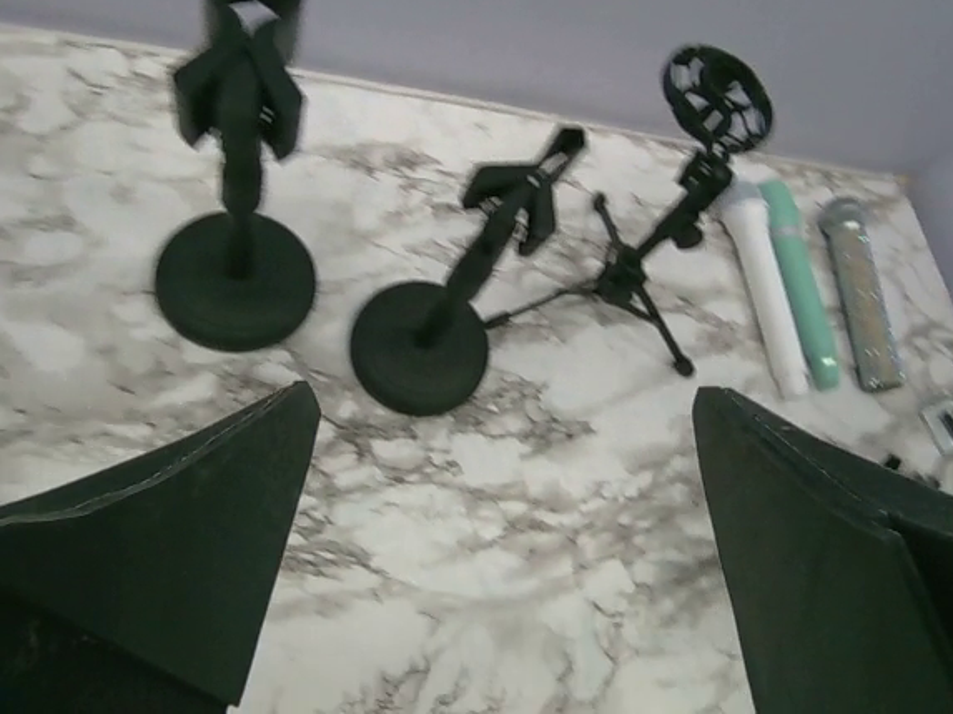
[INFO] end effector approach offset of the black round-base stand at <230, 313> (centimetres): 21
[INFO] remaining TCP advance to the tripod at <715, 94> (centimetres): 35
[INFO] the black round-base stand at <230, 313> left/right of gripper: left
[INFO] the tripod at <715, 94> lateral displacement from the jaws (centimetres; count right as positive): 14
